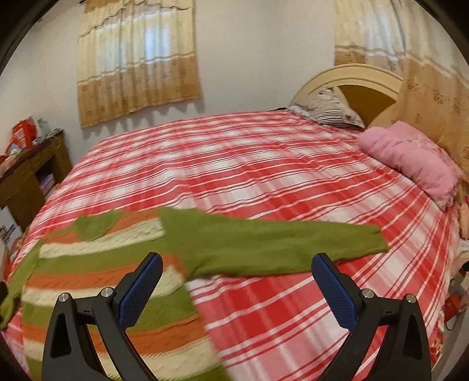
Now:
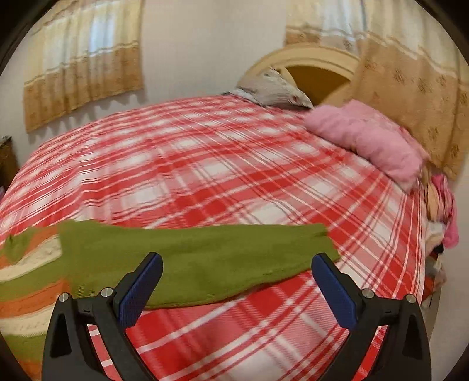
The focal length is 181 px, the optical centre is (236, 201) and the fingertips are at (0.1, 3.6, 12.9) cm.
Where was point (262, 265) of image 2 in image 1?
[340, 247]
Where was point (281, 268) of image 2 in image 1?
[351, 251]
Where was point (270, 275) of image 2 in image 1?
[346, 254]
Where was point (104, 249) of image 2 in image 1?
[215, 232]
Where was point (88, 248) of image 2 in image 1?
[198, 231]
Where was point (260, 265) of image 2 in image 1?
[338, 247]
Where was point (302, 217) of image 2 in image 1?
[362, 220]
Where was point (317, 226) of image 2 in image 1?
[373, 226]
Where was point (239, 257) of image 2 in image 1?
[325, 241]
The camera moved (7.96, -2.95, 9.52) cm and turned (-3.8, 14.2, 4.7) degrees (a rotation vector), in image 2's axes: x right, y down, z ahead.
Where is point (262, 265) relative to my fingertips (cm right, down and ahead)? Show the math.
Same point in image 1: (340, 247)
Lens distortion: too large to triangulate
Depth by eye: about 21.1 cm
Right of the camera: about 3.2 cm
Down from the camera: about 7.8 cm
Offset = (right, down, depth) - fingertips = (3.2, 7.8, 21.1) - (0.1, 3.6, 12.9) = (3.1, 4.2, 8.2) cm
Between the fingers? no
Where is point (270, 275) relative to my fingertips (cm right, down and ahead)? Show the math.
Same point in image 1: (346, 254)
Lens distortion: too large to triangulate
Depth by eye: about 19.8 cm
Right of the camera: about 4.1 cm
Down from the camera: about 8.6 cm
Offset = (right, down, depth) - fingertips = (4.1, 8.6, 19.8) - (0.1, 3.6, 12.9) = (4.0, 5.0, 6.9) cm
Between the fingers? no
